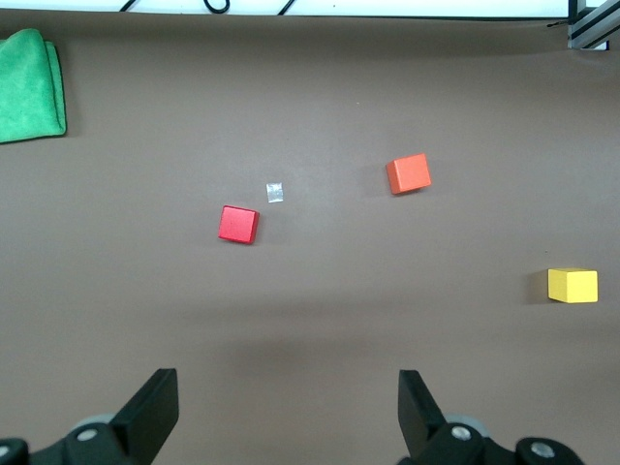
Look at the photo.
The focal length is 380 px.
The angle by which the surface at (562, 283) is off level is 89°.
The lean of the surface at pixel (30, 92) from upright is 88°.
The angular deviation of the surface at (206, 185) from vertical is 90°.
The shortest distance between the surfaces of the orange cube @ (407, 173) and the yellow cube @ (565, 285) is 26.0 centimeters.
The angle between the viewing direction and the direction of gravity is 3°.
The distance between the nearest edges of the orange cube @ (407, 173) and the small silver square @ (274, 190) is 16.9 centimeters.
